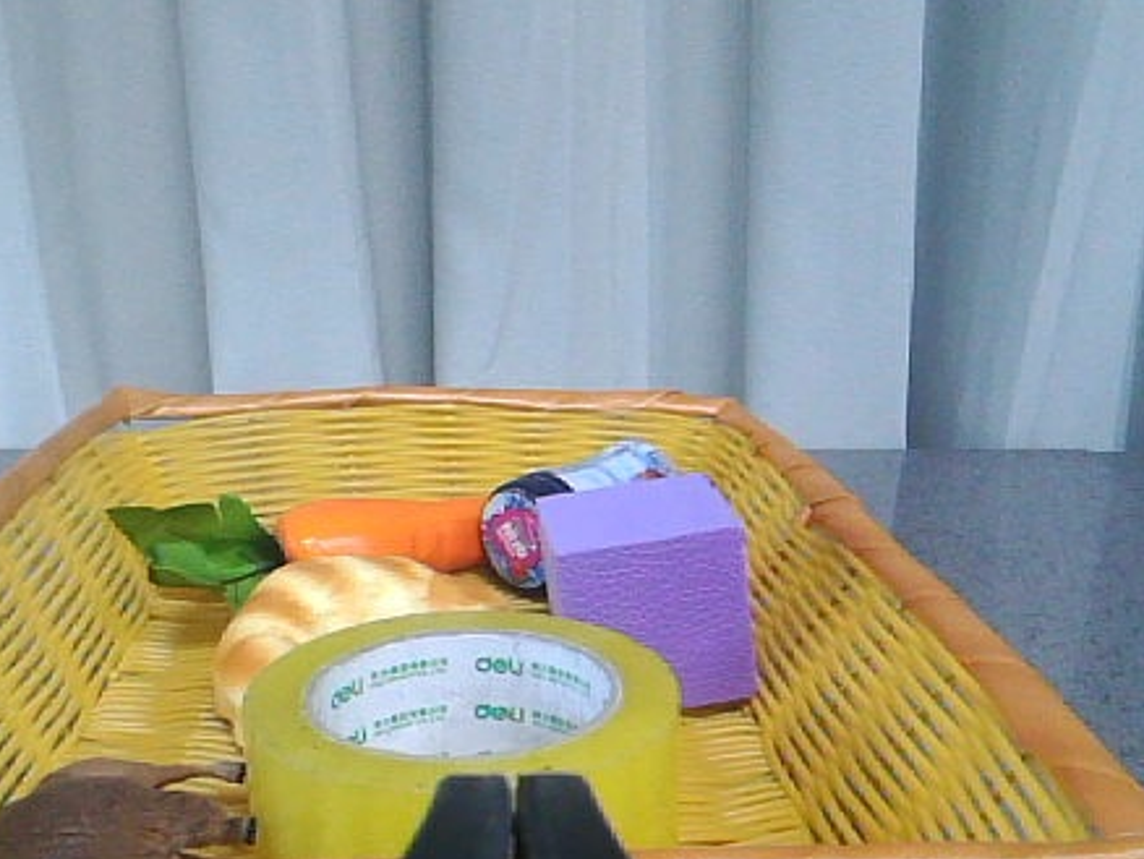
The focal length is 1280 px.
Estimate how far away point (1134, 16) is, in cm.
64.5
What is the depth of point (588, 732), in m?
0.299
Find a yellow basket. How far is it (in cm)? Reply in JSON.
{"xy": [905, 802], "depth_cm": 31.6}
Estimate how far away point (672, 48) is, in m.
0.678
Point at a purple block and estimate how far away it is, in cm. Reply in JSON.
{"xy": [643, 557], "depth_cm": 39.3}
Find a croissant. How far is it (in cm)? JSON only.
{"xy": [314, 596], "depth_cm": 42.3}
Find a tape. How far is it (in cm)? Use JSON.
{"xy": [390, 706], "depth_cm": 35.7}
